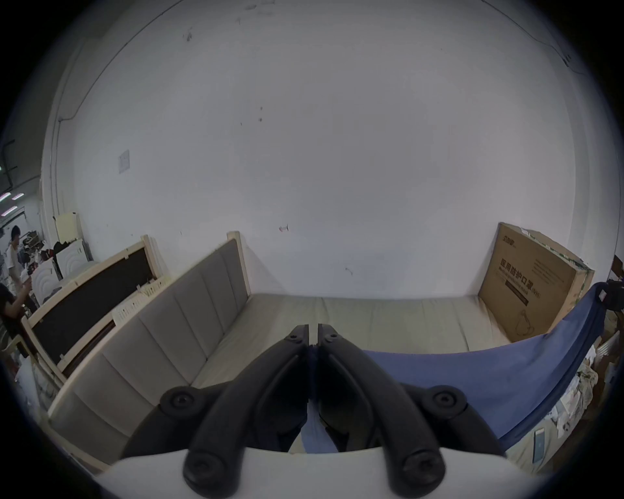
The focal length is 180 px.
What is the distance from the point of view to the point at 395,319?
81.1 centimetres

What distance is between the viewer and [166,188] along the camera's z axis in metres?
0.900

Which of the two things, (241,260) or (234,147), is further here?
(241,260)

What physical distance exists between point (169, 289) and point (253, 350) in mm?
415

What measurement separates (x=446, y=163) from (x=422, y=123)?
22.1cm

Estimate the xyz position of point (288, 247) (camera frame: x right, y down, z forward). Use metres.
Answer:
(-0.124, -0.014, 0.945)

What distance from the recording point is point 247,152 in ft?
2.555

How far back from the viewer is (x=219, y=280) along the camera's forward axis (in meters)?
0.751

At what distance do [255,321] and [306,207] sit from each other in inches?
23.97

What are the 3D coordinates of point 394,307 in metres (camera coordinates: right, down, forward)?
(0.435, 0.305, 0.892)

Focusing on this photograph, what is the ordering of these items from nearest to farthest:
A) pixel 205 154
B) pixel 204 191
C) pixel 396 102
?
pixel 396 102 < pixel 205 154 < pixel 204 191

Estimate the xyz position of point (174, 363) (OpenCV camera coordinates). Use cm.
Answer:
(-46.1, 37.9, 42.9)

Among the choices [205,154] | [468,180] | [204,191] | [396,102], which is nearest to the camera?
[396,102]

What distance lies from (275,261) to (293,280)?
14.9cm

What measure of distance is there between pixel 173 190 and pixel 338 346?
1267 millimetres

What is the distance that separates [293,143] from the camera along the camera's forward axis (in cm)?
74.2

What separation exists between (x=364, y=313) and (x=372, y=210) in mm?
506

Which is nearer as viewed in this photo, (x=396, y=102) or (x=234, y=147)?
(x=396, y=102)

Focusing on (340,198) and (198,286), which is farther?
(340,198)

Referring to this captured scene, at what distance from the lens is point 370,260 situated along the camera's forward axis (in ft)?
2.989

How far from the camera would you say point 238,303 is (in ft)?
2.943

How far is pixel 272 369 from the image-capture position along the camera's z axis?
6.5 cm

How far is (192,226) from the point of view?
979mm
